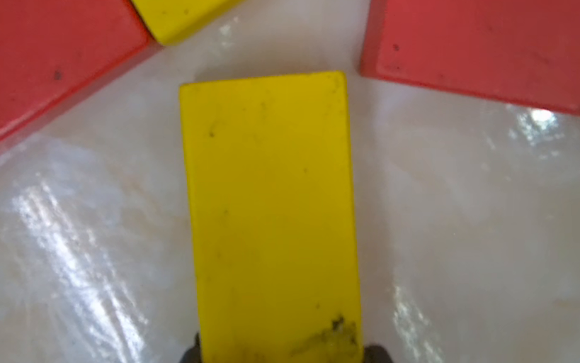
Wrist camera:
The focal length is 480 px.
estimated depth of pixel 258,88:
3in
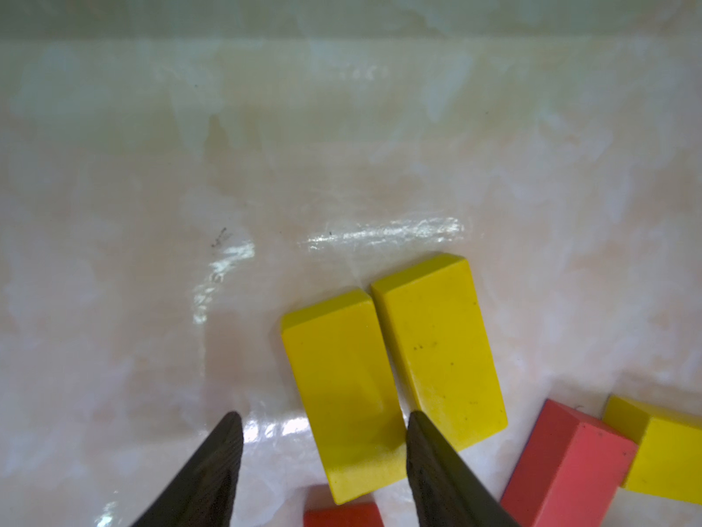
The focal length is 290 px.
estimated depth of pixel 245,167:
4in
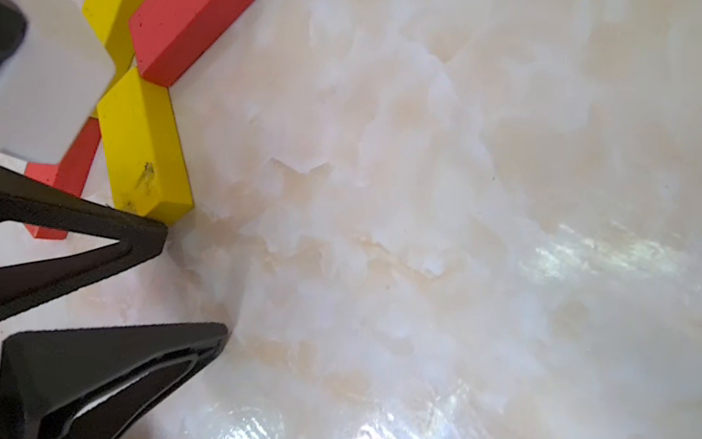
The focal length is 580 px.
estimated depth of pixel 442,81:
7in
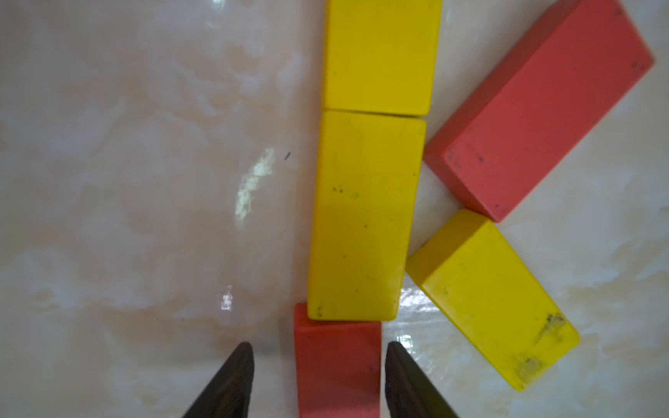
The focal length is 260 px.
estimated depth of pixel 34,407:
4in
